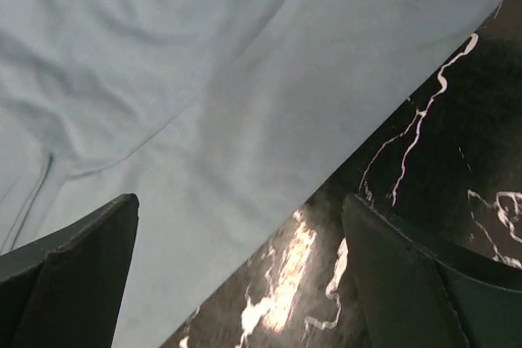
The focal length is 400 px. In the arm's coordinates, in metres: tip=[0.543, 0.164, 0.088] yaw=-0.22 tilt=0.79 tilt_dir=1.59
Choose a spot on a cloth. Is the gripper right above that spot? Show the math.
Cloth: pixel (194, 58)
Spot straight below the gripper: (271, 173)
Gap right in the picture ≈ -0.042 m
Gap up in the picture ≈ 0.062 m
Picture right, in the arm's axes = (cos(yaw), sin(yaw)) = (cos(-0.22), sin(-0.22)) = (0.976, -0.218)
Picture up, in the arm's axes = (-sin(yaw), cos(yaw)) = (0.218, 0.976)
Move = gap right * picture right + gap up * picture up = -0.042 * (0.976, -0.218) + 0.062 * (0.218, 0.976) = (-0.027, 0.070) m
Goal = tip + move = (0.543, 0.164) + (-0.027, 0.070) = (0.516, 0.234) m
Distance to move = sqrt((-0.027)^2 + 0.070^2) = 0.075 m
Lined up (within 0.02 m)? 0.075 >= 0.02, so no
